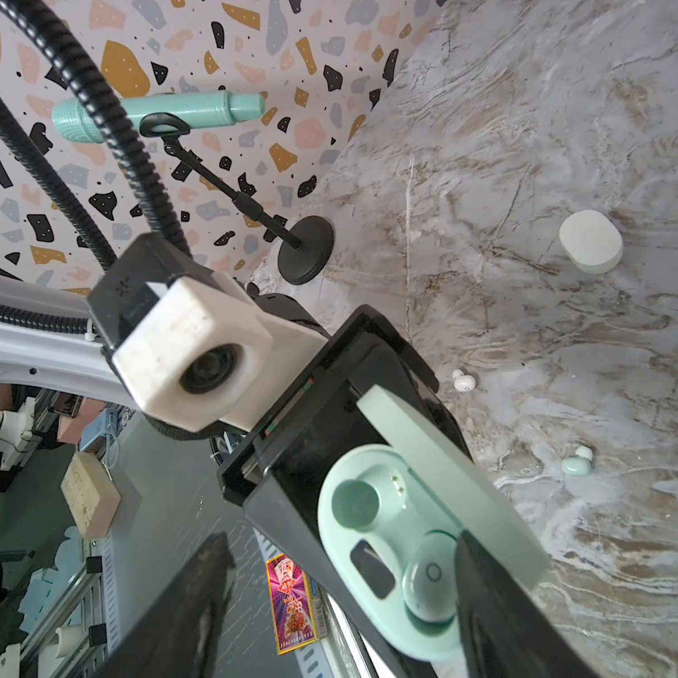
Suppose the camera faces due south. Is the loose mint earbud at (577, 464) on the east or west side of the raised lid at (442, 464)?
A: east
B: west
B: west
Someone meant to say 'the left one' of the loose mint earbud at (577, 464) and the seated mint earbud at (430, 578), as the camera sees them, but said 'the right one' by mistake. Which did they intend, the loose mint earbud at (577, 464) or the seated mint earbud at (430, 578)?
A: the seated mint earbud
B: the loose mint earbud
A: the seated mint earbud
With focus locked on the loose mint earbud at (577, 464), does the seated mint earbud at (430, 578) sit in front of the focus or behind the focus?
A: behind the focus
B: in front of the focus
B: in front of the focus
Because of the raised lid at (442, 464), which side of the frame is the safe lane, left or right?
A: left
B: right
A: left
